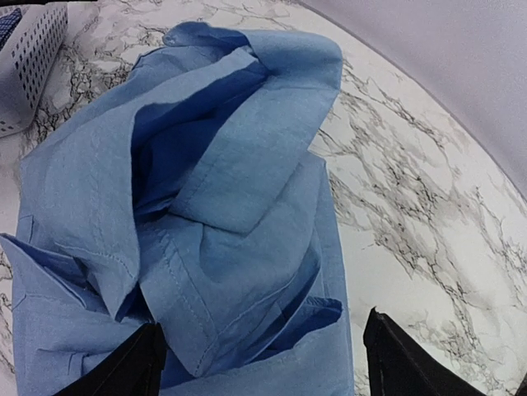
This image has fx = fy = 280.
The gripper needs to line up with the cloth at (176, 206); what side-to-side move does that take? Answer: Close to 44 mm to the left.
How far in front of the tool tip does the cloth at (176, 206) sit along the approach axis, ignoring sideways offset? Answer: That'd be 72 mm.
